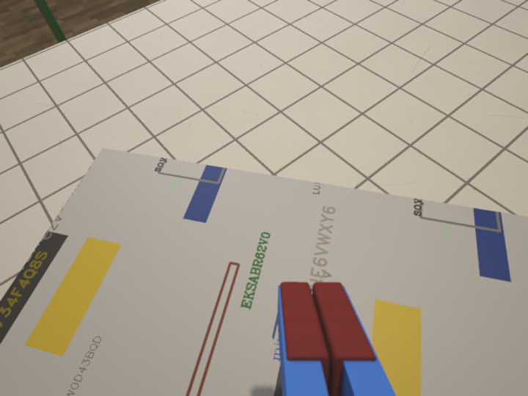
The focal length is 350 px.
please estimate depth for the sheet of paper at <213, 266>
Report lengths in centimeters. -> Roughly 20.3 cm.
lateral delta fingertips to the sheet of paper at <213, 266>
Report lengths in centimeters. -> 4.4 cm to the left.
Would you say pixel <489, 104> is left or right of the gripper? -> Right.
